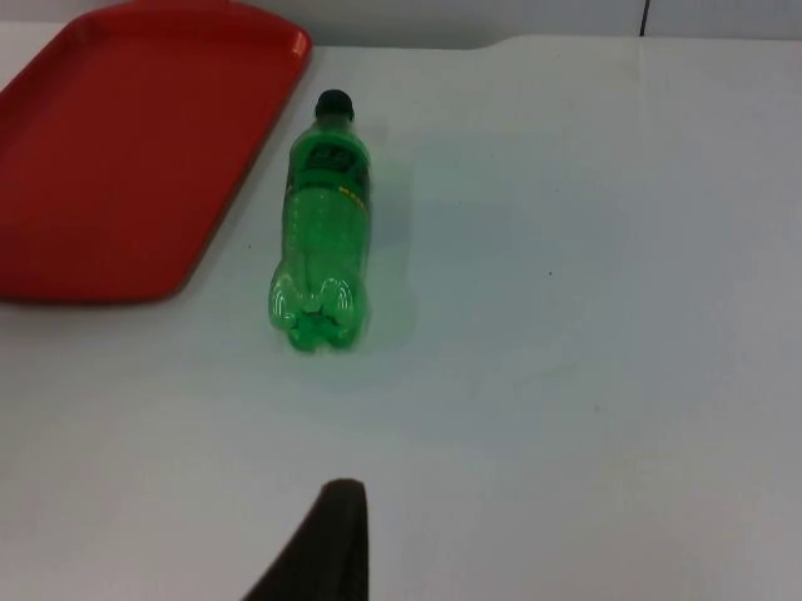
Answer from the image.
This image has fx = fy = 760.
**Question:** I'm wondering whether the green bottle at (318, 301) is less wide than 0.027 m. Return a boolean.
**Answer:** False

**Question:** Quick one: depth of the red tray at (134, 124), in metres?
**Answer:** 0.668

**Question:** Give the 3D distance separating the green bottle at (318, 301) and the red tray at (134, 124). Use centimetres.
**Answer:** 31.9

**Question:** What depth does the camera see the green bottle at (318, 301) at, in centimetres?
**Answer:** 45.9

